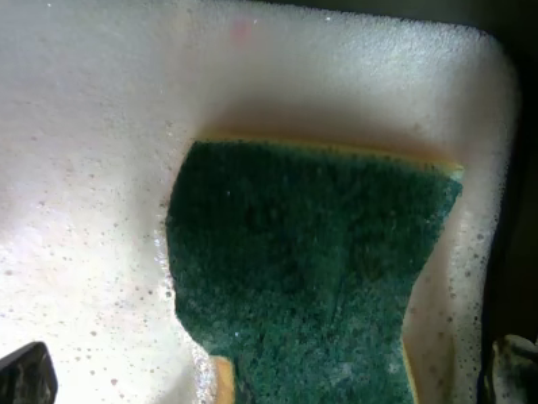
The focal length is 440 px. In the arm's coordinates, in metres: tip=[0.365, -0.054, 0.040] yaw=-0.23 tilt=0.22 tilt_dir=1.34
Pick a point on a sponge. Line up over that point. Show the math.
Sponge: at (307, 276)
Where the gripper would land: (272, 311)
Gap right in the picture ≈ 0.010 m
Gap up in the picture ≈ 0.011 m
Picture right, in the arm's axes = (cos(yaw), sin(yaw)) = (cos(-0.23), sin(-0.23)) = (0.974, -0.228)
Picture up, in the arm's axes = (-sin(yaw), cos(yaw)) = (0.228, 0.974)
Move = gap right × picture right + gap up × picture up = 0.010 × (0.974, -0.228) + 0.011 × (0.228, 0.974) = (0.012, 0.008) m
Goal = tip + move = (0.365, -0.054) + (0.012, 0.008) = (0.377, -0.046) m
Distance to move = √(0.012² + 0.008²) = 0.014 m
Lined up before moving (within 0.02 m)? 0.014 < 0.02, so yes
